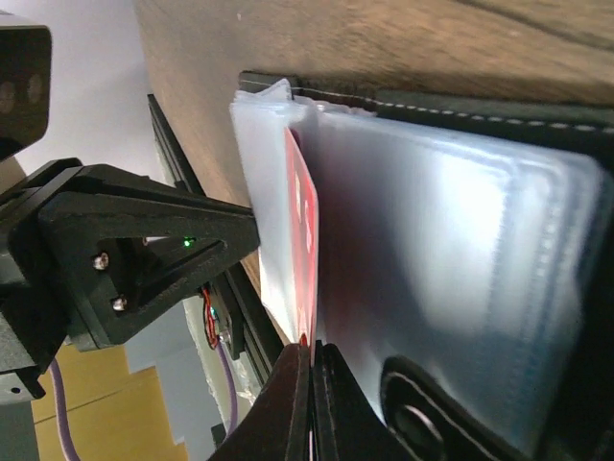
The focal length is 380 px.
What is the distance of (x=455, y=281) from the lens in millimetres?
66

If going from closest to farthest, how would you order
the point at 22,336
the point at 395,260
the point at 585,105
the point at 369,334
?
1. the point at 585,105
2. the point at 395,260
3. the point at 369,334
4. the point at 22,336

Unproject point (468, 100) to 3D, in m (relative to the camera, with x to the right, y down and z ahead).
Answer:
(0.029, -0.023, 0.065)

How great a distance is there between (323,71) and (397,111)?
0.04 m

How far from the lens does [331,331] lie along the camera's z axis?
0.13 meters

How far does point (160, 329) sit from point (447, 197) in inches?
151.89

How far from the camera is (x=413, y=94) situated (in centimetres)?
7.7

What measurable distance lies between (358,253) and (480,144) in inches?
1.83

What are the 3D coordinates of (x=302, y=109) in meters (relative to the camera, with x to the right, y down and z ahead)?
(-0.001, -0.033, 0.103)

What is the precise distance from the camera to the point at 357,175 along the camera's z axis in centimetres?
8.8

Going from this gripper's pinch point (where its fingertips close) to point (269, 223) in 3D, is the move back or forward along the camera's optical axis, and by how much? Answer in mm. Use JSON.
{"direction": "forward", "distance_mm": 57}

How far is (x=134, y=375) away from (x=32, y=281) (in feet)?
12.14

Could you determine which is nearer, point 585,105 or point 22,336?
point 585,105

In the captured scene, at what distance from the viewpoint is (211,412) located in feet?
10.21

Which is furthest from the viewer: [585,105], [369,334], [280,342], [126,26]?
[126,26]

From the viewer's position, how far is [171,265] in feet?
0.57

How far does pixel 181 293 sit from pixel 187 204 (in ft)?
0.13

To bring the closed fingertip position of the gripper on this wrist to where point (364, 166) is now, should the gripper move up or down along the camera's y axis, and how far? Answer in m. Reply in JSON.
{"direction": "up", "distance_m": 0.049}

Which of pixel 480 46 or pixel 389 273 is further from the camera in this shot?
pixel 389 273

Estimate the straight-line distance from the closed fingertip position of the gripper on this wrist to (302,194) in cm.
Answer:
4.4

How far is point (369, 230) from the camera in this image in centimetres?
8.9

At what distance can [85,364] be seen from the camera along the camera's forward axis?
3.32 meters

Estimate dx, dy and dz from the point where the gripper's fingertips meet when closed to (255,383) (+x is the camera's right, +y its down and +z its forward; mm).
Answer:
(-42, 90, 208)

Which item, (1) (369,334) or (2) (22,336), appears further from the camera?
(2) (22,336)

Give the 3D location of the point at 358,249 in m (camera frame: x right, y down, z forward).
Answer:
(0.014, 0.005, 0.097)

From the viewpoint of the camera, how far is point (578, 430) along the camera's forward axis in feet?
0.18

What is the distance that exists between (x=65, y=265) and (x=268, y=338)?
0.15 m
